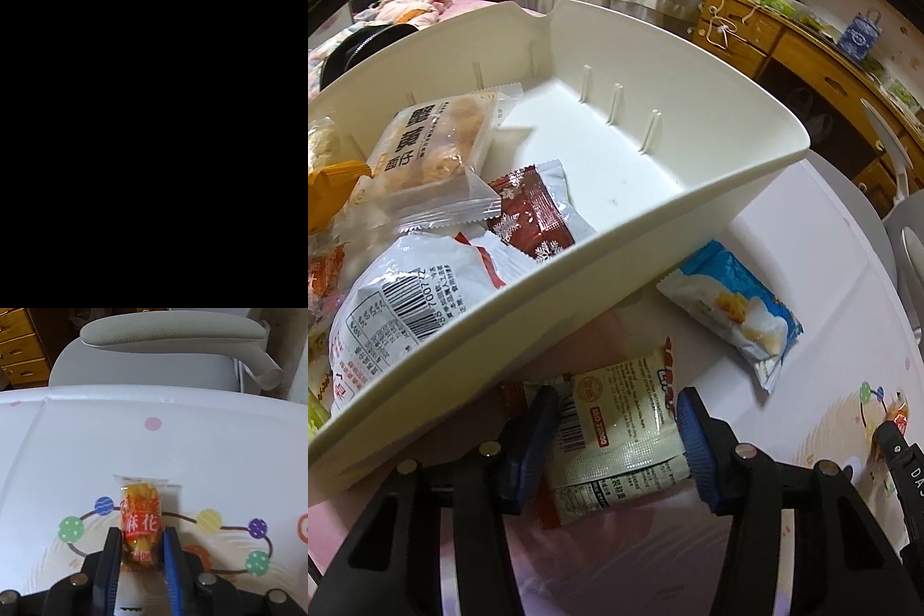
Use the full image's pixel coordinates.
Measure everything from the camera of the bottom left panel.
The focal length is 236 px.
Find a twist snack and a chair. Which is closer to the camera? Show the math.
Twist snack: pixel (140, 523), depth: about 11.6 cm
Chair: pixel (178, 339), depth: about 22.1 cm
Depths: 11.6 < 22.1
Closer to the camera: twist snack
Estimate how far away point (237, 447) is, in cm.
15.5
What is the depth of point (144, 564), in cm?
11.3
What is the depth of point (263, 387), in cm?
36.6
